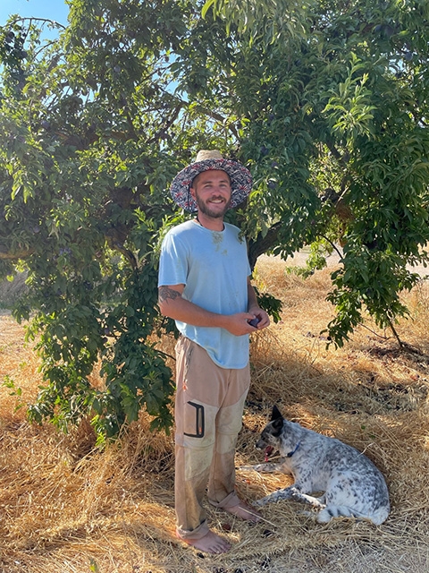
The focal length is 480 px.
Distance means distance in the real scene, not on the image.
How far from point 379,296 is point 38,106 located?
2915 millimetres

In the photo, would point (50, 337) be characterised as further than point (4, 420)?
No

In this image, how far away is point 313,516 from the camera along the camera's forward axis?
3.18m

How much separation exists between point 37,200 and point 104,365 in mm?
1282

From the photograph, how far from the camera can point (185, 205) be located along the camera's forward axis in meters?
3.01

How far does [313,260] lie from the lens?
6555 mm

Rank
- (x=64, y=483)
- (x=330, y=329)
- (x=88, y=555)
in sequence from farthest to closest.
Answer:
(x=330, y=329) > (x=64, y=483) > (x=88, y=555)

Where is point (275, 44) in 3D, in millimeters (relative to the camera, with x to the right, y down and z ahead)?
(389, -1537, 3057)

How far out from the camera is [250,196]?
2910 millimetres

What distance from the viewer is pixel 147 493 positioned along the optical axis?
339 cm

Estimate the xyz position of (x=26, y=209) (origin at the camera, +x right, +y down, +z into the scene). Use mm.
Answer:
(-1355, -550, 3463)

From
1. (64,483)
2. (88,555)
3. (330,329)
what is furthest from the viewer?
(330,329)

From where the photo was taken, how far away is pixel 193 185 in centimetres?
283

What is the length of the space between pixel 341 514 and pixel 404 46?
3.28 meters

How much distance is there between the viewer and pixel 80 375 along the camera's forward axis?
3.95m

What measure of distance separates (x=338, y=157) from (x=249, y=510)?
113 inches

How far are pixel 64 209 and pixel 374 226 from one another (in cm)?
203

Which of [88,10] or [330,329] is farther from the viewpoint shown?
[330,329]

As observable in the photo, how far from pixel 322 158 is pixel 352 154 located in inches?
41.6

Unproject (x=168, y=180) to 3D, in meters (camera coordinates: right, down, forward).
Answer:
(-0.32, -0.73, 3.30)

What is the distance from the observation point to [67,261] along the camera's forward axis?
3.32m

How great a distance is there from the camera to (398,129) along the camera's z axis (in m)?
2.93

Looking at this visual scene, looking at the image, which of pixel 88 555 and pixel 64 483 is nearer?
pixel 88 555
